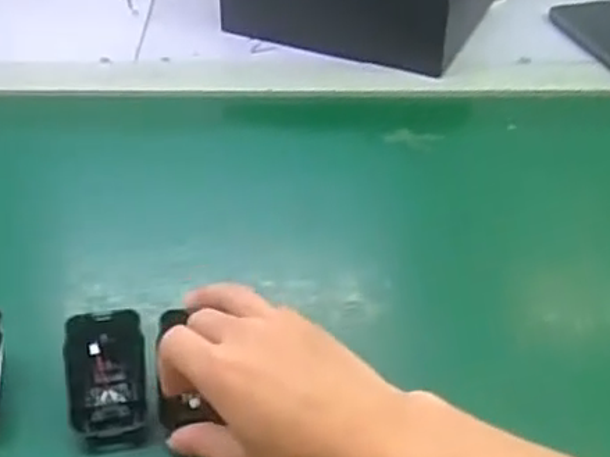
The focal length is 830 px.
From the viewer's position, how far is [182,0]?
869mm

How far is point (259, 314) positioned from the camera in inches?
16.88

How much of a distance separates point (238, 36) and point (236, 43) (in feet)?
0.04

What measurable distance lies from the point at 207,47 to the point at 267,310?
16.99 inches

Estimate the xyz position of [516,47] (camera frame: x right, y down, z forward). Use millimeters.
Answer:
(201, -172, 796)

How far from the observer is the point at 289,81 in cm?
75.9

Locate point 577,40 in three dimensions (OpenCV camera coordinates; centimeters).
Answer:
(26.2, -18.1, 80.6)

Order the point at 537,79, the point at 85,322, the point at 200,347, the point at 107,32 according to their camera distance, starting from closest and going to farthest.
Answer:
the point at 200,347 → the point at 85,322 → the point at 537,79 → the point at 107,32

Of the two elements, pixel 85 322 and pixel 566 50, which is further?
pixel 566 50

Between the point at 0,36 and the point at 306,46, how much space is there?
1.002 ft

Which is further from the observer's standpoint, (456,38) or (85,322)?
(456,38)

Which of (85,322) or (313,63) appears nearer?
(85,322)

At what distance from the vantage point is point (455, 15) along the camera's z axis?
73.1 centimetres

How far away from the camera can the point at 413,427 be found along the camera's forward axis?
14.01 inches

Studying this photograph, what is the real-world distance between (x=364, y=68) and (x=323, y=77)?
39 mm

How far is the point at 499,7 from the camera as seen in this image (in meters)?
0.87

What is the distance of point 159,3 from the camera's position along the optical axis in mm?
865

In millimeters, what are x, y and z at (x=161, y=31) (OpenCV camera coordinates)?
(-142, -196, 820)

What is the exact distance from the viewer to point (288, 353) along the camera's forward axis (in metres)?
0.39

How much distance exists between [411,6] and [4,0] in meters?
0.44

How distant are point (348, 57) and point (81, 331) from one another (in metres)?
0.41

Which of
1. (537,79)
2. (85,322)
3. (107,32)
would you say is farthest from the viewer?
(107,32)

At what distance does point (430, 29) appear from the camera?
2.394 feet
